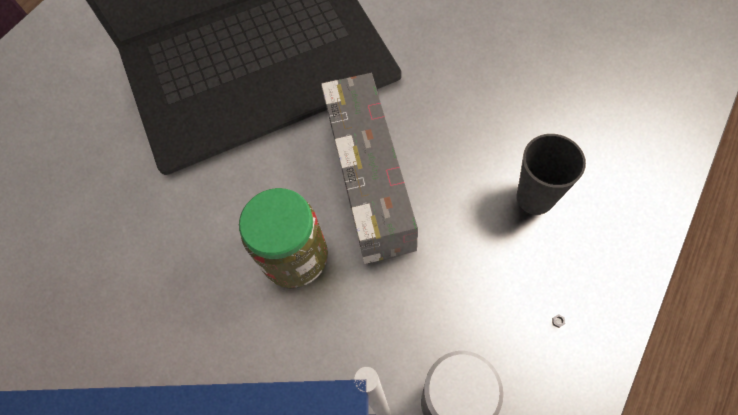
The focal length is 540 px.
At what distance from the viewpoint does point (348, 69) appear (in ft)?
2.422

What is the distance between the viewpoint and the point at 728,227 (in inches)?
58.57

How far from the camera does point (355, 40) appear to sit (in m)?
0.759

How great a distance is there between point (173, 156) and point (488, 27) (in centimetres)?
46.8

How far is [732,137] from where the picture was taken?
63.14 inches

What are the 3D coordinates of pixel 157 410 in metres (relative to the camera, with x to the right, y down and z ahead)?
(-0.118, 0.113, 0.310)

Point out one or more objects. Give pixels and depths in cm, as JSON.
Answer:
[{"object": "can", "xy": [461, 394], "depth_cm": 45.3}, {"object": "box", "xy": [370, 169], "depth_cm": 60.5}, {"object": "jar", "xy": [283, 237], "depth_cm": 53.6}, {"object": "cup", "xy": [549, 167], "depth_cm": 63.0}]

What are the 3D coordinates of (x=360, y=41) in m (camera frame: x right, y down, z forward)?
(-0.011, -0.233, 0.758)

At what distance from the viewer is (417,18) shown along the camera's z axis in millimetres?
785

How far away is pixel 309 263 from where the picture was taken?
579 millimetres

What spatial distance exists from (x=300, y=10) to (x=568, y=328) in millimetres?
562

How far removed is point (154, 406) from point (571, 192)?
51.9cm

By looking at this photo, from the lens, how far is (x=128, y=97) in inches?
29.75

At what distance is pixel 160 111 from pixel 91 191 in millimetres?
133

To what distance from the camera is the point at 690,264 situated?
145.2 cm
